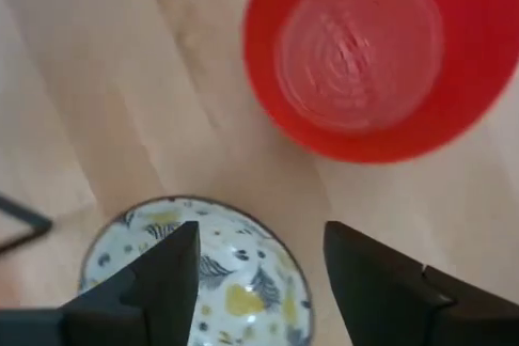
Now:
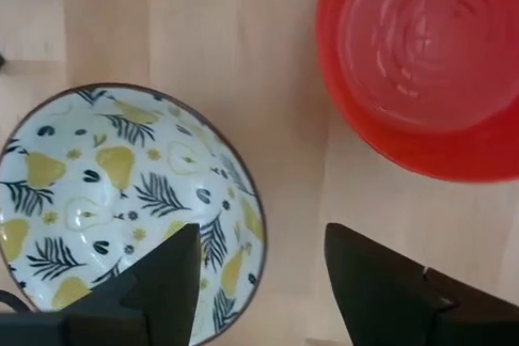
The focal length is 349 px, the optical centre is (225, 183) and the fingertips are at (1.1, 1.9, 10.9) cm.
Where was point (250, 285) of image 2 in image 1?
[306, 311]
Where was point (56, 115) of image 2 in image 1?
[106, 246]
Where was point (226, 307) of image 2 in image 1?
[296, 337]
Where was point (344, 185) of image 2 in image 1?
[350, 202]
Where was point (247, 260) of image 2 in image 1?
[296, 294]
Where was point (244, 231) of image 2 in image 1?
[283, 270]
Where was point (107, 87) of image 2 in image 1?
[135, 208]
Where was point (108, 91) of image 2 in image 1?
[136, 210]
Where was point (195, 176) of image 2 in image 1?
[227, 243]
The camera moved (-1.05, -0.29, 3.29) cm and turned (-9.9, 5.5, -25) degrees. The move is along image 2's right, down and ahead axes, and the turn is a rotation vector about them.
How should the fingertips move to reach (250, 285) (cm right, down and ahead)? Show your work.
Same point in image 1: (306, 311)
Lens distortion: small
With the camera's turn undone = (306, 311) rotated by (9.9, -5.5, 25) degrees = (224, 260)
Parallax in x = 224 - 250 = -26 px
Pixels from centre = 224 - 225 = -1 px
Depth = (focal length * move right - pixels from centre * move ahead) / parallax = (349 * (-1.05) - (-1) * 3.29) / (-26) = (-366.45 - (-3.29)) / (-26) = -363.16 / (-26) = 14.0 cm
Right of the camera = (x - centre x) * depth / focal length = (250 - 225) * 14.0 / 349 = 1.0 cm
Down from the camera = (y - centre y) * depth / focal length = (285 - 183) * 14.0 / 349 = 4.1 cm
From the fingertips = (right, down, depth) - fingertips = (1.0, 4.1, 14.0) - (1.1, 1.9, 10.9) = (-0.1, 2.2, 3.1) cm
Would closing now pinch that exact spot? no
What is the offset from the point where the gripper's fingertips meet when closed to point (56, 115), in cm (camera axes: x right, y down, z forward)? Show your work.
Same point in image 1: (106, 246)
Lens distortion: small
With the camera's turn undone = (106, 246) rotated by (9.9, -5.5, 25) degrees = (65, 123)
Parallax in x = 65 - 56 = 9 px, too small to triangulate
Depth: about 13.8 cm
Right of the camera = (x - centre x) * depth / focal length = (56 - 225) * 13.8 / 349 = -6.7 cm
Down from the camera = (y - centre y) * depth / focal length = (115 - 183) * 13.8 / 349 = -2.7 cm
From the fingertips = (right, down, depth) - fingertips = (-6.7, -2.7, 13.8) - (1.1, 1.9, 10.9) = (-7.8, -4.6, 2.9) cm
Would closing now pinch that exact spot? no
